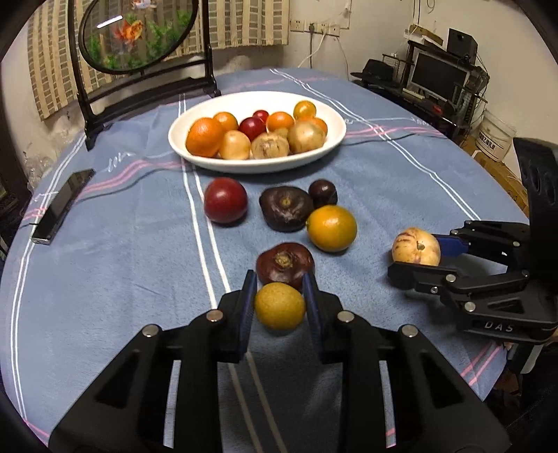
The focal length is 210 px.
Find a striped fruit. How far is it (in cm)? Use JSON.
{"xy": [416, 246], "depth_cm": 13.1}
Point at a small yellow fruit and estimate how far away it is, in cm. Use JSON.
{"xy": [280, 306], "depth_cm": 10.0}
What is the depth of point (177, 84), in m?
0.414
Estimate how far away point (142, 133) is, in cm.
32.4
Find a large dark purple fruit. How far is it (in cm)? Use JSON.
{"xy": [286, 208], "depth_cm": 18.3}
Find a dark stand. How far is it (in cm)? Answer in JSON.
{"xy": [152, 89], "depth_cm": 39.2}
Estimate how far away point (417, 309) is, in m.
0.135
